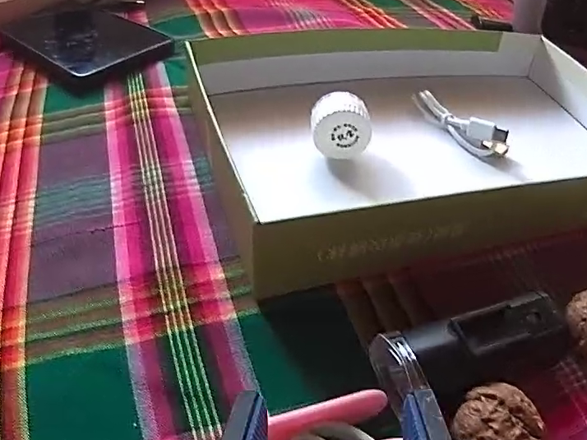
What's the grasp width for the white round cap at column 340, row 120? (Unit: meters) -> roughly 0.027 meters
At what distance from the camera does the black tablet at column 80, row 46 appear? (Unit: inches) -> 10.9 inches, roughly.
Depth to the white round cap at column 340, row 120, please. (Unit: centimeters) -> Somewhere near 21.5 centimeters.
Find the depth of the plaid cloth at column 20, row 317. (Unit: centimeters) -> 15.7 centimeters, roughly.
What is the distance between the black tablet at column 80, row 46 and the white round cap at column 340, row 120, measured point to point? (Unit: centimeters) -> Around 19.7 centimeters, point to point.
